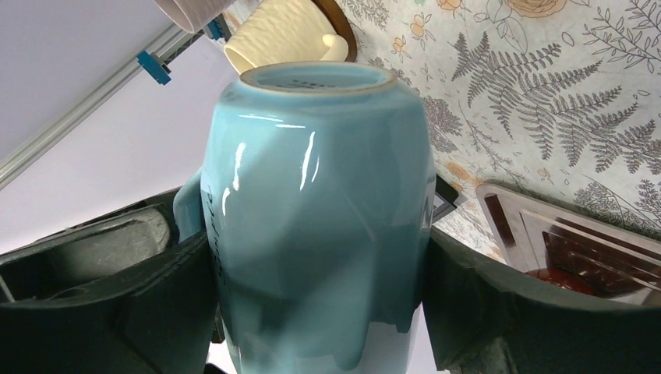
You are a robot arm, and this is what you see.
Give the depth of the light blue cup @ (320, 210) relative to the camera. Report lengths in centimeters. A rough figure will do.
8 cm, roughly.
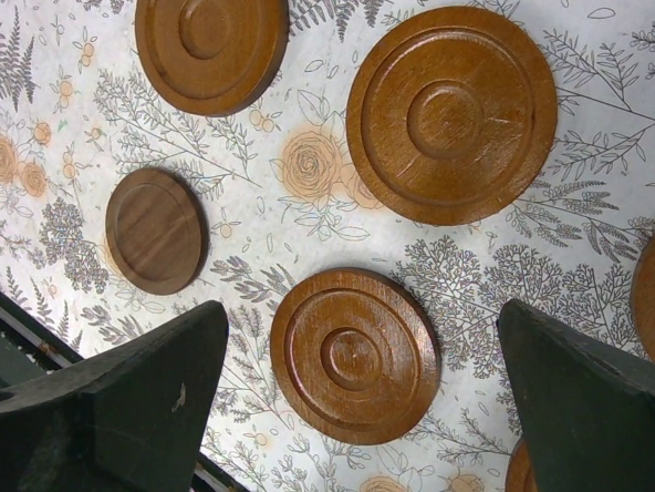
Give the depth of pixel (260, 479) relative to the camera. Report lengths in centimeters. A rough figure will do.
35 cm, roughly.
